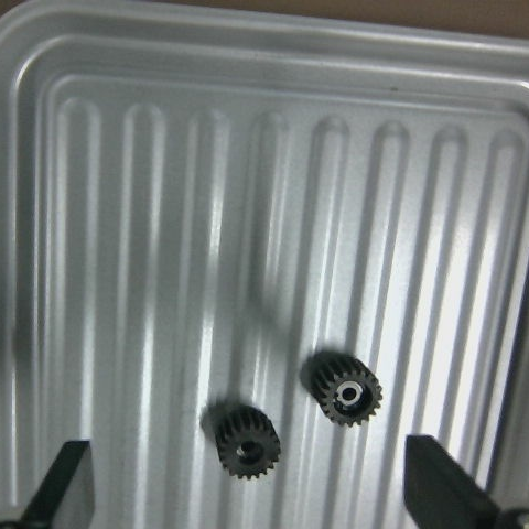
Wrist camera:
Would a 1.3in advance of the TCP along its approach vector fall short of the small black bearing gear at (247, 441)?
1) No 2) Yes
1) No
